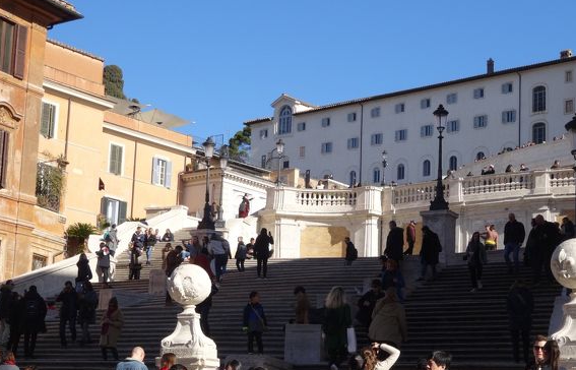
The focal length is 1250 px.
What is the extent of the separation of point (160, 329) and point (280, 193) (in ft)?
75.4

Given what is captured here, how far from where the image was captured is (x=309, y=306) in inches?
910

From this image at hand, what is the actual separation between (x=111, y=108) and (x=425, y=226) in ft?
92.8

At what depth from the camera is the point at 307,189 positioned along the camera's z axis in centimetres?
5012

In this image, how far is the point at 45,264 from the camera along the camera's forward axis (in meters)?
39.8

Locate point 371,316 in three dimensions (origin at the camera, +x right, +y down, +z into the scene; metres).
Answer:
(1.51, 2.38, 22.65)

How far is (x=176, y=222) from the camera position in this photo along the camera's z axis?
4985cm

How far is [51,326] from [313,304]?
660cm

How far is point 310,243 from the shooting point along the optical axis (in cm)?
4951

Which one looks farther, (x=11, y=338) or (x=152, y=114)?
(x=152, y=114)

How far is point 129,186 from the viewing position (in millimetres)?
60436

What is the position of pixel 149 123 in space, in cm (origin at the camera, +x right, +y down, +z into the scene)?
(-715, -318, 6487)

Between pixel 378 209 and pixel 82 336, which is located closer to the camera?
pixel 82 336

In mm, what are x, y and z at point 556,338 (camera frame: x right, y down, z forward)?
(3155, 1811, 14716)

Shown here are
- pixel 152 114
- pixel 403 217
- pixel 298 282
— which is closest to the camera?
pixel 298 282

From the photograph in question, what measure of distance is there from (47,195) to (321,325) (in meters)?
23.2

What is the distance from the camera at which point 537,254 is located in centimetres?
2631

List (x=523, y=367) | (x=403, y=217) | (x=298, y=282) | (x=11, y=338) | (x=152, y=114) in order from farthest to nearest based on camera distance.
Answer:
1. (x=152, y=114)
2. (x=403, y=217)
3. (x=298, y=282)
4. (x=11, y=338)
5. (x=523, y=367)

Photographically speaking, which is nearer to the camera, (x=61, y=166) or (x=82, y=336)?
(x=82, y=336)

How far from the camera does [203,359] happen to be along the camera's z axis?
18093 mm

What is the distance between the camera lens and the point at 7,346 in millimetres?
27150

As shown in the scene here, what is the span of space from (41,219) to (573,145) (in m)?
19.7

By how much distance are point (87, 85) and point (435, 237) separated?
97.0ft
